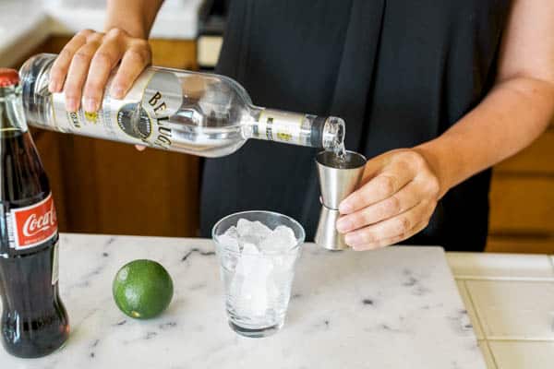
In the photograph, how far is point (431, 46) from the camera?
113 cm

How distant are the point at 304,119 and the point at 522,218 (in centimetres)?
164

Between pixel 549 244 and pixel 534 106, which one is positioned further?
pixel 549 244

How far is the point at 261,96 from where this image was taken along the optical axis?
3.98 feet

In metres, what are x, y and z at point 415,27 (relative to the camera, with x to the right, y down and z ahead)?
(0.21, -0.23, 1.12)

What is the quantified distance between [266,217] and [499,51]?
1.77ft

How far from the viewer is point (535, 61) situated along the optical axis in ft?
3.71

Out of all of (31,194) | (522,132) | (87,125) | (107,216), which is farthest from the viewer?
(107,216)

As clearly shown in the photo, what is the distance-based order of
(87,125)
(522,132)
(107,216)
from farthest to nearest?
(107,216) → (522,132) → (87,125)

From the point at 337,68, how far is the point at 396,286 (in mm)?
395

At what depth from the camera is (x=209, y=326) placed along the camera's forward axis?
0.84 m

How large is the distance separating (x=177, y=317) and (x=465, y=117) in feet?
1.72

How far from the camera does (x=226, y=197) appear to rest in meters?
1.28

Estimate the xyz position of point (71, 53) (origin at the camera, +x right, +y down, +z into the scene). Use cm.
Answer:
(-25, -16, 90)

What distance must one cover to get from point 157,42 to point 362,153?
2.72ft

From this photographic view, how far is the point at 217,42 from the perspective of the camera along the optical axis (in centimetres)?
185

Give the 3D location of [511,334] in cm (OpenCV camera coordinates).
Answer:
(28, 18, 89)

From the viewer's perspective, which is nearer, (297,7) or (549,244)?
(297,7)

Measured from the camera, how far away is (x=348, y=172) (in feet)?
2.61

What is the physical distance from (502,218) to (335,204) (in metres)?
1.55

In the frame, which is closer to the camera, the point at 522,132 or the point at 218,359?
the point at 218,359

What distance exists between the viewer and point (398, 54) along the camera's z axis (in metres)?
1.14

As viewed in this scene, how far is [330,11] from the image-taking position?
114cm
